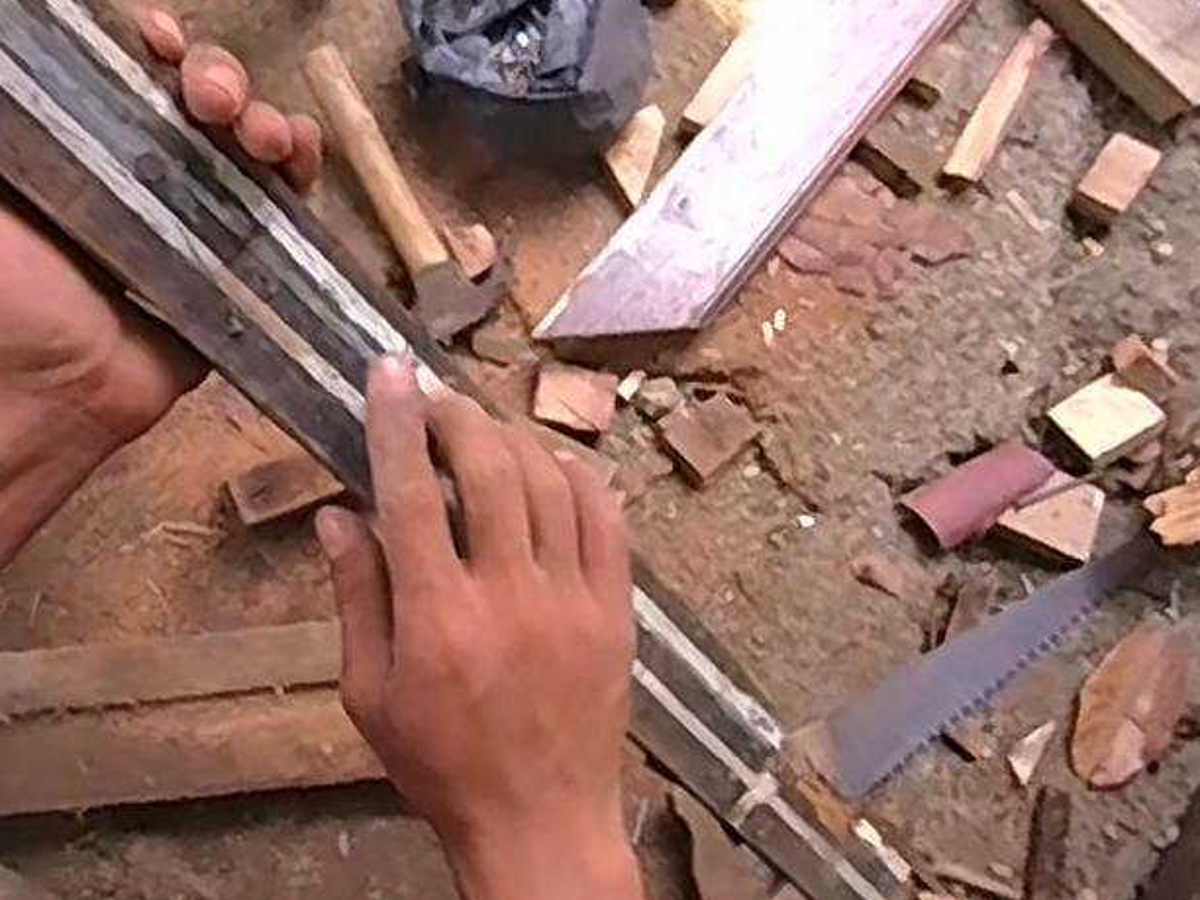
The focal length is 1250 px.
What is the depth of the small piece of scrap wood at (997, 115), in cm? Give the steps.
Opposite edges: (1045, 23), (952, 190)
True size parallel to the image plane ~ 13.8 cm
Size in pixels = sqrt((1045 - 952)**2 + (190 - 23)**2) = 191 px
Depth = focal length * true size / size in pixels = 1250 * 13.8 / 191 = 90.3 cm
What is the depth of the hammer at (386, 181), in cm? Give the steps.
Opposite edges: (302, 66), (491, 313)
True size parallel to the image plane ~ 21.6 cm
Size in pixels = sqrt((491 - 302)**2 + (313 - 66)**2) = 311 px
Depth = focal length * true size / size in pixels = 1250 * 21.6 / 311 = 86.8 cm
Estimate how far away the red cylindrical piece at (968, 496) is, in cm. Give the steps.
Opposite edges: (923, 535), (1051, 462)
True size parallel to the image plane ~ 10.1 cm
Size in pixels = sqrt((1051 - 923)**2 + (535 - 462)**2) = 147 px
Depth = focal length * true size / size in pixels = 1250 * 10.1 / 147 = 85.9 cm
